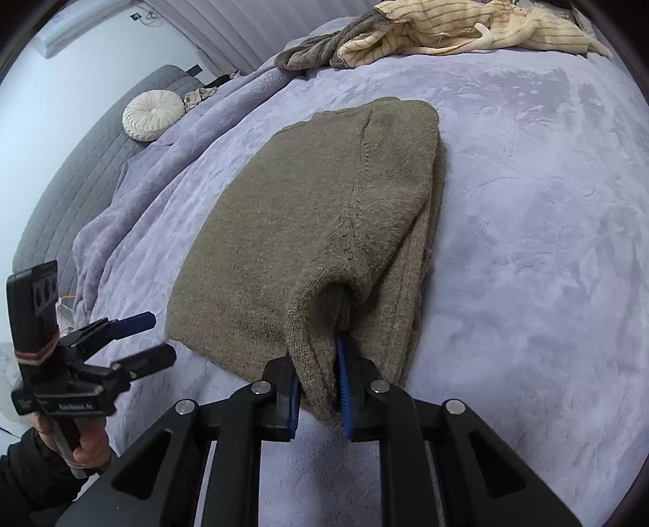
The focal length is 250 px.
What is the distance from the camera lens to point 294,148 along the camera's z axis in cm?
22.4

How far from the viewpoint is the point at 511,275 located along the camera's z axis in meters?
0.111

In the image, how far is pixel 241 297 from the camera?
0.155 meters

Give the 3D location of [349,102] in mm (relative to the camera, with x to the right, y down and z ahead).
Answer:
(41, -232, 270)

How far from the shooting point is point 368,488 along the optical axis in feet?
0.306

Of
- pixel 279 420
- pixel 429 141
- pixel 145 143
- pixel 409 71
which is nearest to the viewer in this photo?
pixel 279 420

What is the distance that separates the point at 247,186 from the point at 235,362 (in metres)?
0.156

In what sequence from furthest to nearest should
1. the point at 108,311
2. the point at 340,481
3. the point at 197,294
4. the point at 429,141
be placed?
the point at 108,311 → the point at 197,294 → the point at 429,141 → the point at 340,481

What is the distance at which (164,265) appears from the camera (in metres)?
0.341

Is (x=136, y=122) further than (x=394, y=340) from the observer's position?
Yes

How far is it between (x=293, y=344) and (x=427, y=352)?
0.238 ft

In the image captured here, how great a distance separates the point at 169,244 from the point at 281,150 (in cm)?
26.3

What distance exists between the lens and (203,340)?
0.530 ft

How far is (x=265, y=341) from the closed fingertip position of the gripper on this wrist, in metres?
0.033

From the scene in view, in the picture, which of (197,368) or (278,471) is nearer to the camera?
(278,471)

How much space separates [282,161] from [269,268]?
12.0 cm

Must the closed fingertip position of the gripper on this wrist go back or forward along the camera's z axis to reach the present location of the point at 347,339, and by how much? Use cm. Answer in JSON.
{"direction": "back", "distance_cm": 2.3}

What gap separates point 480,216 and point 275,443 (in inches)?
7.81

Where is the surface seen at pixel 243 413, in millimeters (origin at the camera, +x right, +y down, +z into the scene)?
(-22, 41, 64)

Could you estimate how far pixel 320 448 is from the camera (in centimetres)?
11.8

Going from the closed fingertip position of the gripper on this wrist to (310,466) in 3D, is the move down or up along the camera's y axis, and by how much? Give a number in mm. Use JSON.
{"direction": "down", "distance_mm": 74}

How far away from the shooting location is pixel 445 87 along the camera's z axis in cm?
19.6

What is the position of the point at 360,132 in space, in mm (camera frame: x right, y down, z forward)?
(36, -124, 185)

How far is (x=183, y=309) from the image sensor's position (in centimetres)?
18.5

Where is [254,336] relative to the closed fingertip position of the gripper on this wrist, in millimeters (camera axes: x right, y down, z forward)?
(-39, -1, 13)

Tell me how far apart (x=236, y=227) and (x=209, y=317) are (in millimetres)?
74

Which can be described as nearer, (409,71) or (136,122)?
(409,71)
